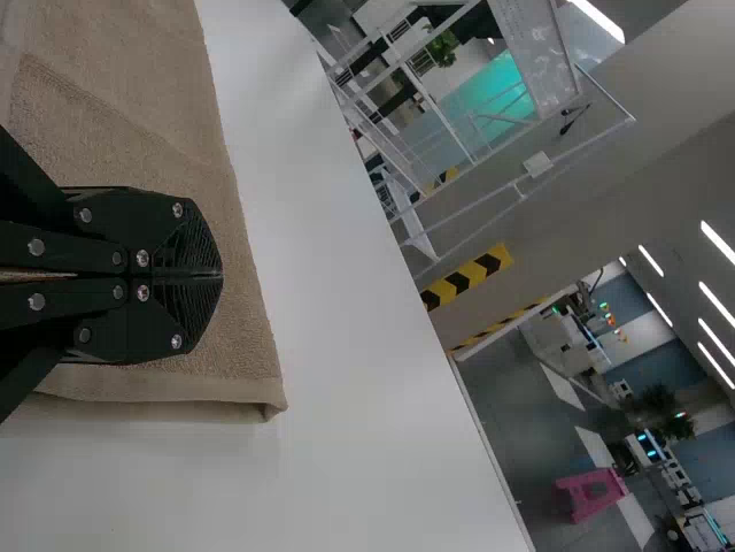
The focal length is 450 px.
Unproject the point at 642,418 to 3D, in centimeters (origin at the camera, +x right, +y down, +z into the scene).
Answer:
(445.2, 239.3, 740.2)

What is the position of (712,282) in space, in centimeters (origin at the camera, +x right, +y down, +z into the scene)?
(478.3, 12.7, 630.8)

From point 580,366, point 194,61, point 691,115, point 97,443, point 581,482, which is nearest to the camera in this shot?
point 97,443

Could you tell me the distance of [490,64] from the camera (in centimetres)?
280.2

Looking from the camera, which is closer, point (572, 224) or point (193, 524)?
point (193, 524)

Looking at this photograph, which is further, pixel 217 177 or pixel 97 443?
pixel 217 177

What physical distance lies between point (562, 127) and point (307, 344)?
2.40 m

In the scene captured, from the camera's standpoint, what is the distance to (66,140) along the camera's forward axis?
0.807 feet

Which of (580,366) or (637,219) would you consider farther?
(580,366)

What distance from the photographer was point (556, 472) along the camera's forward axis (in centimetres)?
388.3

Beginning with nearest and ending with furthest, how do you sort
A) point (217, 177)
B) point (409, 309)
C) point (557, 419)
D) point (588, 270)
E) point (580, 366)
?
point (217, 177)
point (409, 309)
point (588, 270)
point (557, 419)
point (580, 366)

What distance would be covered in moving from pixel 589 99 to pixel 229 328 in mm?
2497

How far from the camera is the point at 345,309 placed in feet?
1.42

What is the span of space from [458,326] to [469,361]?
85.0 centimetres

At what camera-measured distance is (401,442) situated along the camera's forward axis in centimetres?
38.0

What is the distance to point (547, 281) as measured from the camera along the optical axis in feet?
8.77

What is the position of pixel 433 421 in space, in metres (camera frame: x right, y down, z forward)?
(0.061, 0.149, 0.454)

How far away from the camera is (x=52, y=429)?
6.76 inches

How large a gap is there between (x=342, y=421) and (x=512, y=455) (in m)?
3.25

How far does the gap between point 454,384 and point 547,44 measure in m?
1.60

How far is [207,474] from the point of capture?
0.21 m

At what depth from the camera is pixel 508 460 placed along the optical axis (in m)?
3.07

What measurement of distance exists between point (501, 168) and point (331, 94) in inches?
70.51
